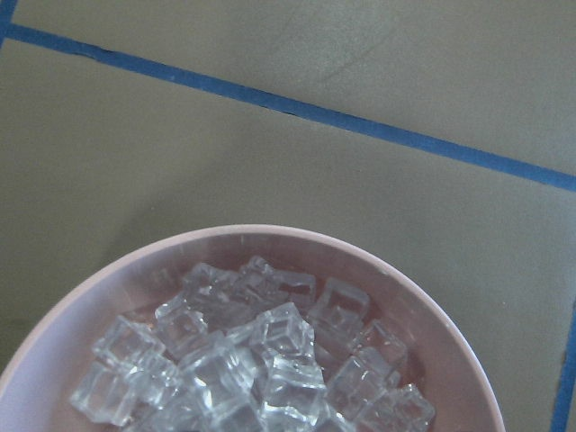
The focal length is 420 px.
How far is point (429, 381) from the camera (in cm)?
20.1
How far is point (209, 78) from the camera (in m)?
0.268
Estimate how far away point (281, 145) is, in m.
0.267
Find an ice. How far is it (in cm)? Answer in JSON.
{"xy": [103, 396], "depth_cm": 20.1}
